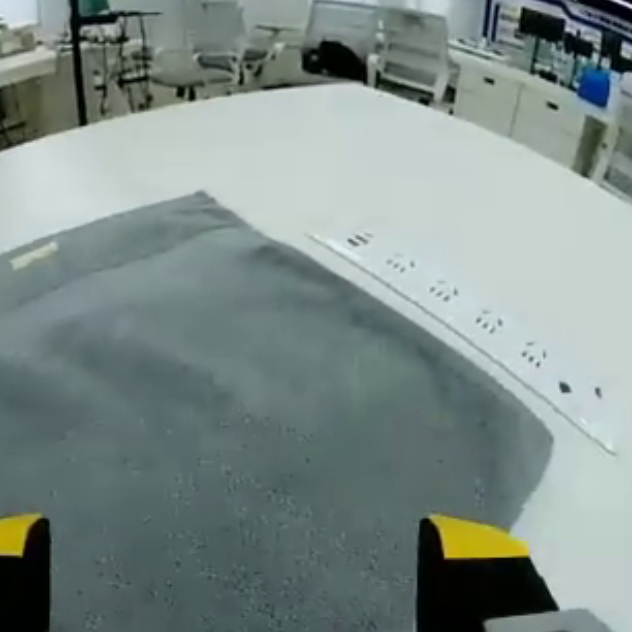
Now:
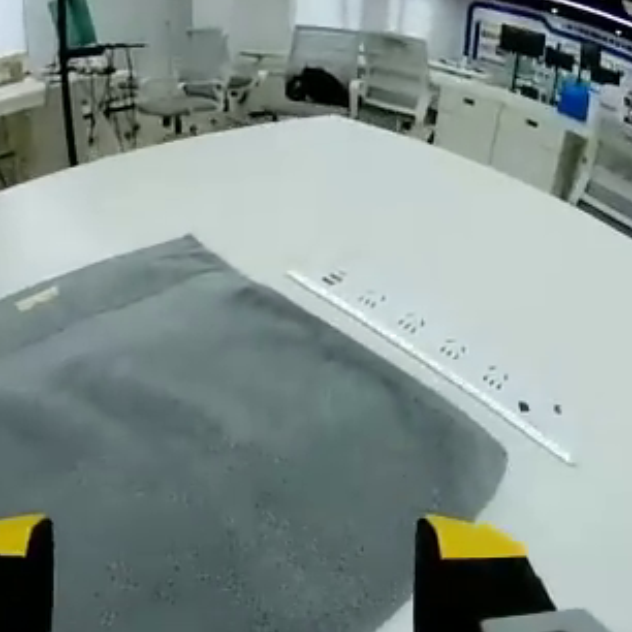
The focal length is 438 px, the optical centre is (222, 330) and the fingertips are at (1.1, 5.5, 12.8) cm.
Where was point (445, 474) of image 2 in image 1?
[488, 455]
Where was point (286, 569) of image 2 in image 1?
[306, 568]
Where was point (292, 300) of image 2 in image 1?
[316, 260]
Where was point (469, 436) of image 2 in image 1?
[514, 416]
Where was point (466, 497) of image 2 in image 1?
[511, 482]
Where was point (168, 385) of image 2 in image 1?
[176, 348]
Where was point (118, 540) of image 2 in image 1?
[109, 527]
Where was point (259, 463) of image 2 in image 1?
[278, 440]
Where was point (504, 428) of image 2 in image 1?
[547, 409]
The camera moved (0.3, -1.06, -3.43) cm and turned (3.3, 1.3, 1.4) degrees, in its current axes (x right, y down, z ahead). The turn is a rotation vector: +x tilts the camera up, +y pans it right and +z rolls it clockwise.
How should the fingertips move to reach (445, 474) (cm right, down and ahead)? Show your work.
In image 1: (488, 455)
Lens distortion: too large to triangulate
Depth: about 22.5 cm
Right of the camera: about 13.2 cm
Down from the camera: about 8.5 cm
Offset = (right, down, depth) - fingertips = (13.2, 8.5, 22.5) - (1.1, 5.5, 12.8) = (12.1, 3.0, 9.7) cm
Is that point where the fingertips would close? no
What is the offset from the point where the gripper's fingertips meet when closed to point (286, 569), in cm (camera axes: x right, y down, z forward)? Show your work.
In image 1: (306, 568)
Lens distortion: too large to triangulate
Depth: about 19.0 cm
Right of the camera: about 3.1 cm
Down from the camera: about 11.7 cm
Offset = (right, down, depth) - fingertips = (3.1, 11.7, 19.0) - (1.1, 5.5, 12.8) = (2.0, 6.2, 6.2) cm
Is that point where the fingertips would close? no
